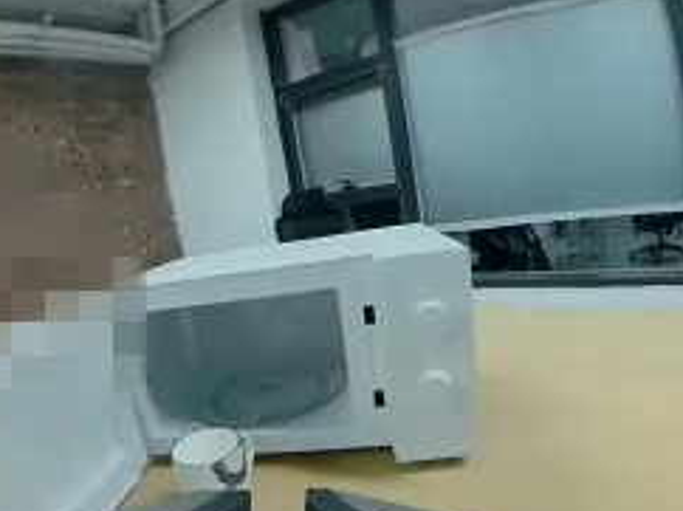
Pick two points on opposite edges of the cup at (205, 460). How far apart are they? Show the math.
Actual size ≈ 8.3 cm
Endpoints: (173, 460), (252, 460)
Apparent size = 252 - 173 = 79 px
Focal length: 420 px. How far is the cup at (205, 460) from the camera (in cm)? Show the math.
Depth = focal length * actual size / apparent size = 420 * 8.3 / 79 = 44.1 cm
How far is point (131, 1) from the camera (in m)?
2.907
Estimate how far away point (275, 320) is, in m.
0.771
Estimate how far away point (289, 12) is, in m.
2.955
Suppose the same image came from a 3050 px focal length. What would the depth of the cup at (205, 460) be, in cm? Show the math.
Depth = focal length * actual size / apparent size = 3050 * 8.3 / 79 = 320.4 cm
